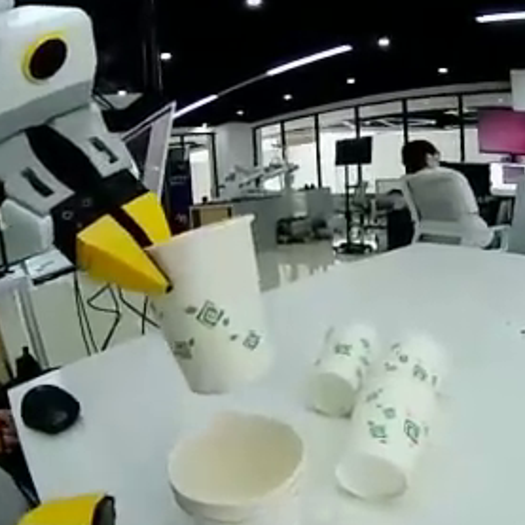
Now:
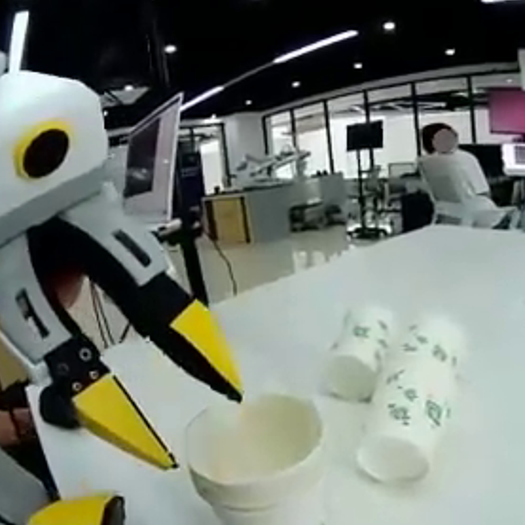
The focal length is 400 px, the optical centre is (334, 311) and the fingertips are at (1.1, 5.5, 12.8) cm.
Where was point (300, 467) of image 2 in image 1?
[278, 481]
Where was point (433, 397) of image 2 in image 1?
[412, 416]
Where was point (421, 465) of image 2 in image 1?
[399, 482]
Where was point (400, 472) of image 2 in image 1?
[378, 489]
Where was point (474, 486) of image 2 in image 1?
[453, 502]
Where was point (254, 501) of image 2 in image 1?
[233, 514]
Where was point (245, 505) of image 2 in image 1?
[224, 517]
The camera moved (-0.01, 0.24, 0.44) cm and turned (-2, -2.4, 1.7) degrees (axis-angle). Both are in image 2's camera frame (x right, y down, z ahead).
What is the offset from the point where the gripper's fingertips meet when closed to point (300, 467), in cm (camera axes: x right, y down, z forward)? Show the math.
In image 1: (278, 481)
Lens distortion: too large to triangulate
Estimated depth ≈ 16.6 cm
Right of the camera ≈ -1.5 cm
Down from the camera ≈ 6.8 cm
Offset = (right, down, depth) − fingertips = (-1.5, 6.8, 16.6) − (1.1, 5.5, 12.8) = (-2.6, 1.3, 3.8) cm
Between the fingers? no
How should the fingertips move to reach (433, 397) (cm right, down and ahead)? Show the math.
In image 1: (412, 416)
Lens distortion: small
Without the rotation = (412, 416) rotated by (2, 2.4, -1.7) degrees = (432, 399)
Shift in y = 399 − 397 = 2 px, too small to triangulate
Estimated depth ≈ 28.1 cm
Right of the camera ≈ 7.2 cm
Down from the camera ≈ 6.3 cm
Offset = (right, down, depth) − fingertips = (7.2, 6.3, 28.1) − (1.1, 5.5, 12.8) = (6.1, 0.8, 15.3) cm
Between the fingers? no
